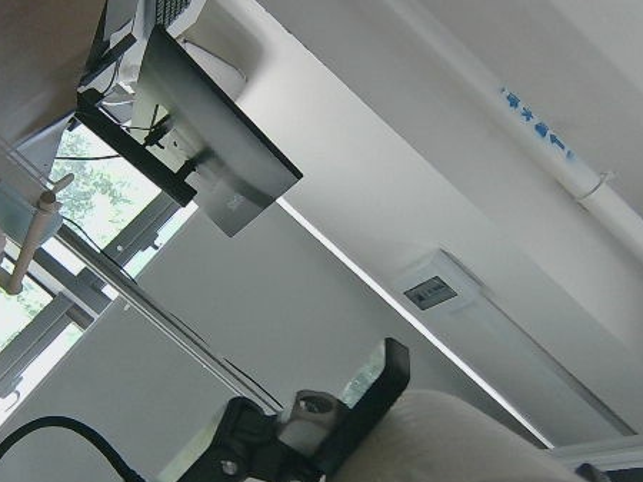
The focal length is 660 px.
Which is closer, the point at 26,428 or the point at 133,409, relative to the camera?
the point at 26,428

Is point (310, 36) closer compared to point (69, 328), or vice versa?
point (310, 36)

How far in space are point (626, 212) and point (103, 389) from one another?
206.9 centimetres

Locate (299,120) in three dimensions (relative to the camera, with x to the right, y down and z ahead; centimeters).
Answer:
(-8.8, -47.2, 261.3)

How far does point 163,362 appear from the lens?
251.0 cm

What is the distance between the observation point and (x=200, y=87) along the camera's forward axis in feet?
3.30

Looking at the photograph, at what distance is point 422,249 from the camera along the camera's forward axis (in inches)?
108.91

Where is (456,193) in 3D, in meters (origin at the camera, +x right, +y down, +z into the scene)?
(0.491, -0.172, 2.459)

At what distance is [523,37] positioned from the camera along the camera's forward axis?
271.2cm

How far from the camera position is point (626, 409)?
9.210 ft

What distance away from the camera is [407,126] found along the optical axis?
7.974 ft

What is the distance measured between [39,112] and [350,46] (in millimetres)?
1668

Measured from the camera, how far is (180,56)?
984 millimetres

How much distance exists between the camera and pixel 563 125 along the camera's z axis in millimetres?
2838

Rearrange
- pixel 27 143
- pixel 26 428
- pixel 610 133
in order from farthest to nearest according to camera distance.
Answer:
pixel 610 133 > pixel 27 143 > pixel 26 428

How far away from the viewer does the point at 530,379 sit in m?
2.92

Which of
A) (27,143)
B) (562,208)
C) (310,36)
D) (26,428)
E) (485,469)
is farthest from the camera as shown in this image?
(562,208)

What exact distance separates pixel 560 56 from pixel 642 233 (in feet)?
2.49

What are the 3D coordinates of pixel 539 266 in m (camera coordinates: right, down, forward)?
(0.800, 0.095, 2.500)

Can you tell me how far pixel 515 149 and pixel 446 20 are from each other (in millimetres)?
603

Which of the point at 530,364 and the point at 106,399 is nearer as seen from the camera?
the point at 106,399

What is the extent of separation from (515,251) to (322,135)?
84.9cm

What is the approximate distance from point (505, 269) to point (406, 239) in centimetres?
41.0
